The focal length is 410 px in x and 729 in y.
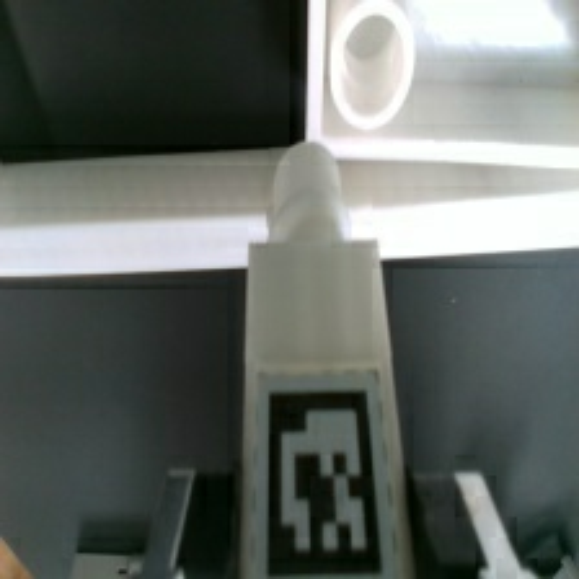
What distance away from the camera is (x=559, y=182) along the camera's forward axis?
184mm

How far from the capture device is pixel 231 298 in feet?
0.886

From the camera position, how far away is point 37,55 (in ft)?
0.652

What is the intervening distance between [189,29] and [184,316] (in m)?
0.122

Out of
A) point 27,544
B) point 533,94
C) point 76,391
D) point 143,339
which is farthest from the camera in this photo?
point 27,544

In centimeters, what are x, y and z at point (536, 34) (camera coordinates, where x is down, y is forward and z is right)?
(-6.2, 18.1, 10.8)

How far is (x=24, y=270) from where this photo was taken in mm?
216

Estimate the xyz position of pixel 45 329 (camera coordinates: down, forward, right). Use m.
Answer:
(0.018, 0.289, -0.175)

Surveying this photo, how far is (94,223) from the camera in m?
0.203

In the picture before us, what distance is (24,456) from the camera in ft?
1.203

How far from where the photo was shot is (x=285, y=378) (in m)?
0.079

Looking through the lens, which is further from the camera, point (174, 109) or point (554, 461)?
point (554, 461)

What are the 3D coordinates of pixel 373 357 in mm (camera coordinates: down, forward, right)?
(8, 80, 16)

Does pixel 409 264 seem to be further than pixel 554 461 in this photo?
No

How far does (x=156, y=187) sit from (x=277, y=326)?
147mm

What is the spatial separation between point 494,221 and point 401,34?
72 millimetres

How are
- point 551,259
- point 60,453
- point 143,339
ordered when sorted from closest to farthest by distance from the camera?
1. point 551,259
2. point 143,339
3. point 60,453

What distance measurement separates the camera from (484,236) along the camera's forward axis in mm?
195

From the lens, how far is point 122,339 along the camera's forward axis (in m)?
0.292

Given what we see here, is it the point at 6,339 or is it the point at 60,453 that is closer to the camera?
the point at 6,339

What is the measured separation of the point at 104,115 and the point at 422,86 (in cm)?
15.9

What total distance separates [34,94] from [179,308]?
10.8cm

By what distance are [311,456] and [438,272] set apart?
20.0cm
